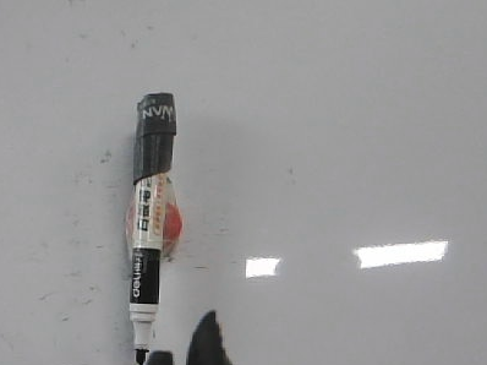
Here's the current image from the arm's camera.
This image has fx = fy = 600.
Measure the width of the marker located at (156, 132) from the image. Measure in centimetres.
1.6 cm
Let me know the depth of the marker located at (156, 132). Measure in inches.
12.1 in
